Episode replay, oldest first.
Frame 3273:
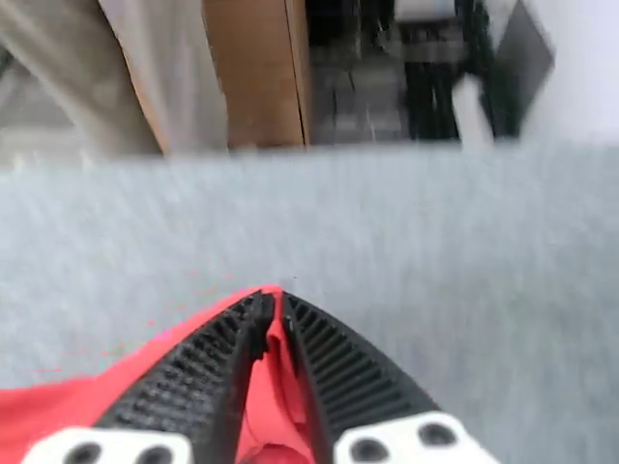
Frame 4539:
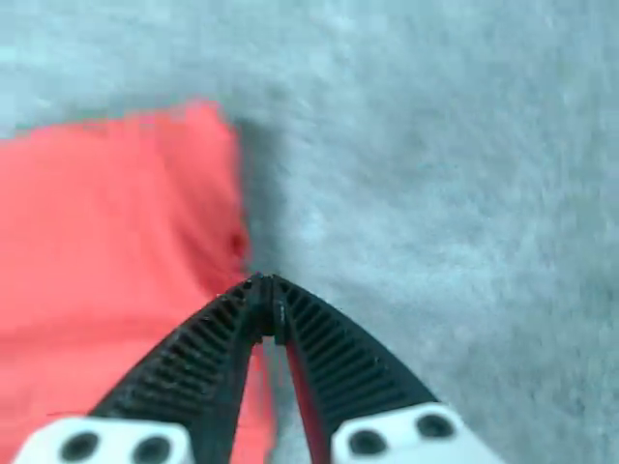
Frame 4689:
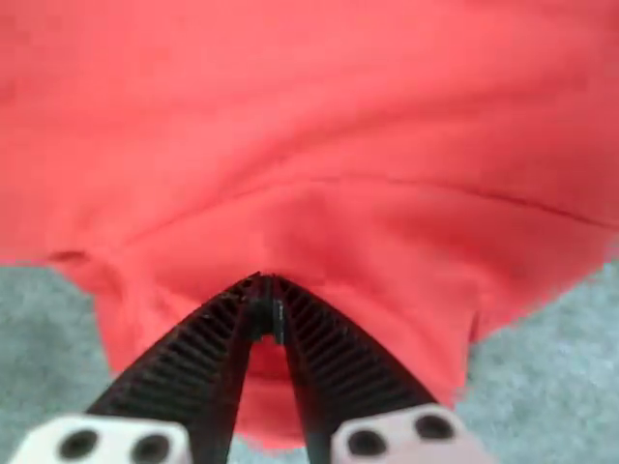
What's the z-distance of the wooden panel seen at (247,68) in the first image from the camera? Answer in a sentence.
The distance from the camera to the wooden panel seen at (247,68) in the first image comes out to 100.2 centimeters.

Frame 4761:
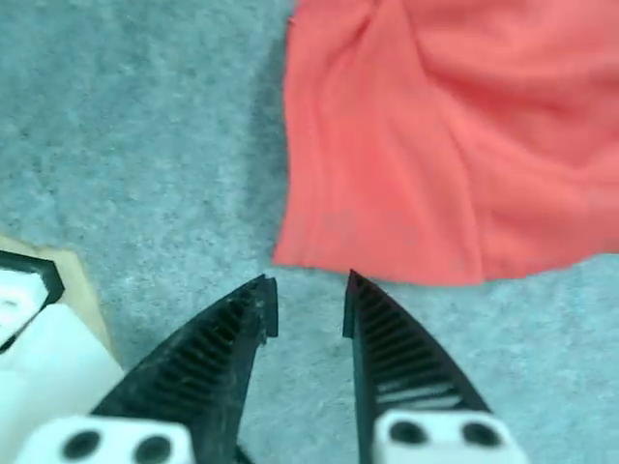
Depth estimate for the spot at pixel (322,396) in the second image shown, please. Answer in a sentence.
The spot at pixel (322,396) in the second image shown is at a depth of 8.8 centimeters.

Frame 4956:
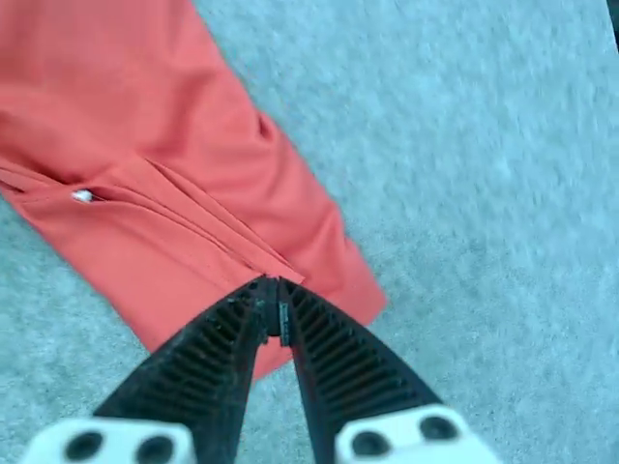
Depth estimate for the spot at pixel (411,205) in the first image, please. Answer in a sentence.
The spot at pixel (411,205) in the first image lies at roughly 38.8 centimeters from the camera.

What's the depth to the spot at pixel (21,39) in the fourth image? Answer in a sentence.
By my estimate, the spot at pixel (21,39) in the fourth image is 15.0 centimeters from the camera.

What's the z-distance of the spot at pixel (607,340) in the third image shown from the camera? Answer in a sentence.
The spot at pixel (607,340) in the third image shown sits 15.2 centimeters from the camera.

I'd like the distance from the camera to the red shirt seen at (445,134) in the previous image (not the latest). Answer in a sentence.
The z-distance from the camera to the red shirt seen at (445,134) in the previous image (not the latest) is 19.7 centimeters.

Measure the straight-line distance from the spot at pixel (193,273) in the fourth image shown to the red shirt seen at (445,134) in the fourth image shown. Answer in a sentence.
The actual distance between the spot at pixel (193,273) in the fourth image shown and the red shirt seen at (445,134) in the fourth image shown is close to 12.6 centimeters.

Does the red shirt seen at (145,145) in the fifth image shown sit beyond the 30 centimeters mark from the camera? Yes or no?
No

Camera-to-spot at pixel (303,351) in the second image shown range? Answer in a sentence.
The camera sees the spot at pixel (303,351) in the second image shown at a depth of 10.0 centimeters.

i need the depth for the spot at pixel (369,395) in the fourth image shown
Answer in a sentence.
The camera is separated from the spot at pixel (369,395) in the fourth image shown by 8.6 centimeters.

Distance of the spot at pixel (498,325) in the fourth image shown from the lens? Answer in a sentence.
Seen from the camera, the spot at pixel (498,325) in the fourth image shown lies at a depth of 24.1 centimeters.

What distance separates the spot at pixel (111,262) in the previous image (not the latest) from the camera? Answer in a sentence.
The spot at pixel (111,262) in the previous image (not the latest) has a depth from the camera of 17.7 centimeters.

